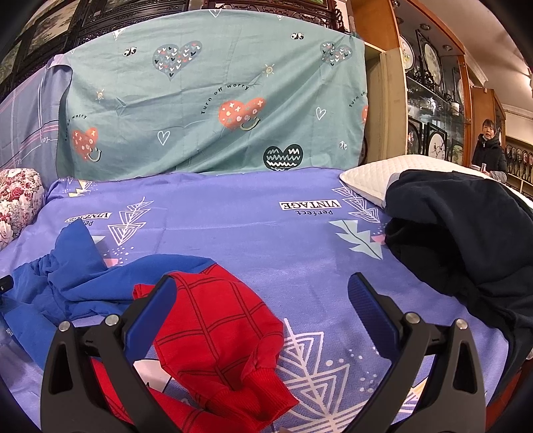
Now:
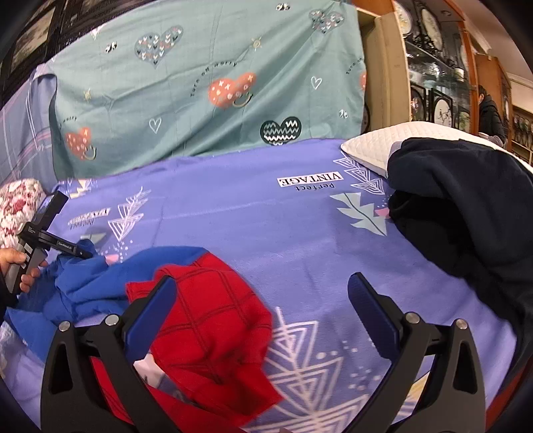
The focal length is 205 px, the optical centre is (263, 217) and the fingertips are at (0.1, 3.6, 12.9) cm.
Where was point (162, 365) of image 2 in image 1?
[170, 370]
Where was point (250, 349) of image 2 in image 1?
[263, 355]
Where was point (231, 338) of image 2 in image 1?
[242, 345]
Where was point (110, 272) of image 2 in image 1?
[111, 273]
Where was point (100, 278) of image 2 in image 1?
[100, 278]
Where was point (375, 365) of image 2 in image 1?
[380, 370]
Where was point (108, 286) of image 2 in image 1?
[109, 287]
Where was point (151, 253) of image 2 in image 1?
[157, 259]
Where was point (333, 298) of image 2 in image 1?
[336, 312]
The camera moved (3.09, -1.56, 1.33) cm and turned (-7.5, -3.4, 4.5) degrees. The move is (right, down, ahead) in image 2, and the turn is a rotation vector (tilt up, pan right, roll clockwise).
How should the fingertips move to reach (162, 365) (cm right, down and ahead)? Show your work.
In image 1: (170, 370)
Lens distortion: too large to triangulate
Estimated depth ≈ 14.1 cm
Right of the camera ≈ -9.7 cm
Down from the camera ≈ 14.2 cm
From the fingertips = (right, down, depth) - fingertips = (-9.7, 14.2, 14.1) - (0.1, 3.6, 12.9) = (-9.8, 10.6, 1.2) cm
Between the fingers? no
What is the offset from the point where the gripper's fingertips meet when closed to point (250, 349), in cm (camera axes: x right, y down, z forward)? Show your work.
In image 1: (263, 355)
Lens distortion: too large to triangulate
Estimated depth ≈ 16.0 cm
Right of the camera ≈ -1.2 cm
Down from the camera ≈ 12.0 cm
From the fingertips = (right, down, depth) - fingertips = (-1.2, 12.0, 16.0) - (0.1, 3.6, 12.9) = (-1.3, 8.4, 3.1) cm
Between the fingers? no
